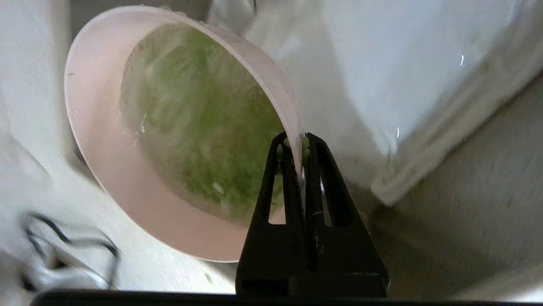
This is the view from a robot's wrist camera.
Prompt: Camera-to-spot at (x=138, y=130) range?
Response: 18.7 centimeters

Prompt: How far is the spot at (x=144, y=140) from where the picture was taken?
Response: 18.9 centimeters

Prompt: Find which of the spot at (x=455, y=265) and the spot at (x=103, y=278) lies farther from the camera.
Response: The spot at (x=103, y=278)

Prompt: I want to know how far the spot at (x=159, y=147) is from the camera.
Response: 18.9 centimeters

